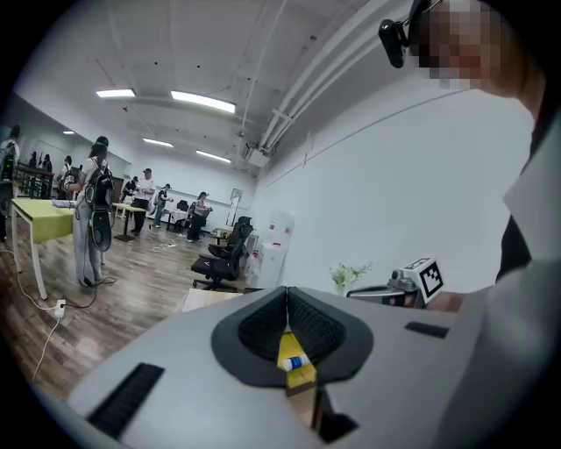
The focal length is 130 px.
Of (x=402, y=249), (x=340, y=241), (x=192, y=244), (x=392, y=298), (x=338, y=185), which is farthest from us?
(x=192, y=244)

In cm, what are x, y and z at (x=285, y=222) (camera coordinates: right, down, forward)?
(3.6, -1.8, 177.9)

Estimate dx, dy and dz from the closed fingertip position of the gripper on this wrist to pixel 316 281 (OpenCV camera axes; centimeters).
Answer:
(29.9, 48.6, 103.5)

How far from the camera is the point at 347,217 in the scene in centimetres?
100.3

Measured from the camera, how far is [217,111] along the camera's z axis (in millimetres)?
2545

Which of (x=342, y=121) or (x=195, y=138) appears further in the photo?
(x=195, y=138)

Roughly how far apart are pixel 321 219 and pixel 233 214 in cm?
335.4

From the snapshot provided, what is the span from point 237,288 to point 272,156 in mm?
3708

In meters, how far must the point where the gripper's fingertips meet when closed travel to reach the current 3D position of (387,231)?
0.856

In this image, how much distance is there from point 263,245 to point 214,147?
4703mm

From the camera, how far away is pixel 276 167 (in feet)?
10.340

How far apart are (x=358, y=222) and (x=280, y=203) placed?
5.370 ft

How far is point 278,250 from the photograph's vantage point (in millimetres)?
1717

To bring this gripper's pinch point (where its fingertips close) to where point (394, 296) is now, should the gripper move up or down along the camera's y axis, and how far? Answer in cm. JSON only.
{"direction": "down", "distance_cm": 7.1}

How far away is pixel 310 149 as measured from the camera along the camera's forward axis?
70.02 inches

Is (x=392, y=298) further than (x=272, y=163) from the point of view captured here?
No

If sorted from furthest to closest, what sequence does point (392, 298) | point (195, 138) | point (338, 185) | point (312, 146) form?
point (195, 138)
point (312, 146)
point (338, 185)
point (392, 298)

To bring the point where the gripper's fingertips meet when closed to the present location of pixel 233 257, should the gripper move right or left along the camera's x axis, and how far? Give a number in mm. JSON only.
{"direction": "left", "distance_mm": 597}

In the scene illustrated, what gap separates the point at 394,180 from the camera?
67.9 centimetres

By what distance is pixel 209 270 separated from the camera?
1335 millimetres

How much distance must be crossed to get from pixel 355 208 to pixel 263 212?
8.491ft

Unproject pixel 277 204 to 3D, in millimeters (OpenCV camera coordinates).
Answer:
(-101, -365, 2523)

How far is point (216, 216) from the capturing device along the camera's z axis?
192.57 inches

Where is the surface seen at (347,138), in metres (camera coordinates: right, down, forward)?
(0.655, -0.857, 1.125)

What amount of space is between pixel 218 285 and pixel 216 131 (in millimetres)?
4290

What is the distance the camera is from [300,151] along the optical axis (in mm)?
2102

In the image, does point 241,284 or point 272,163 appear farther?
point 272,163
